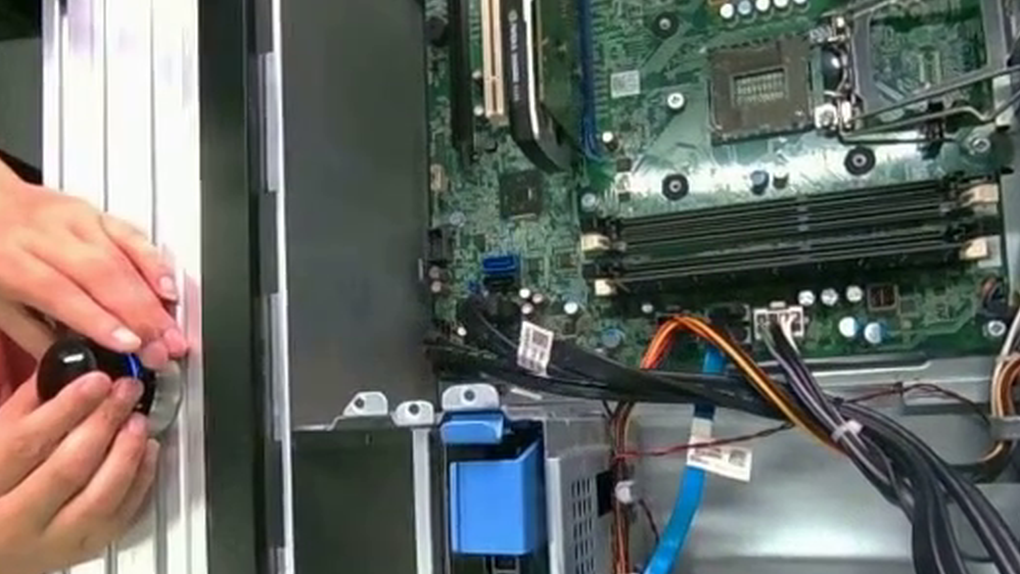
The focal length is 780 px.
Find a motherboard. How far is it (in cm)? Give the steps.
Position in the image: (719, 108)
Opposite edges: (431, 130), (1005, 130)
Span in pixels = 1005 - 431 = 574 px
True span: about 25.1 cm
Depth = focal length * true span / span in pixels = 780 * 25.1 / 574 = 34.1 cm
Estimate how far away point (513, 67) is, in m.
0.301
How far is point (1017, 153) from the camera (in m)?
0.306
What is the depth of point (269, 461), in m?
0.234
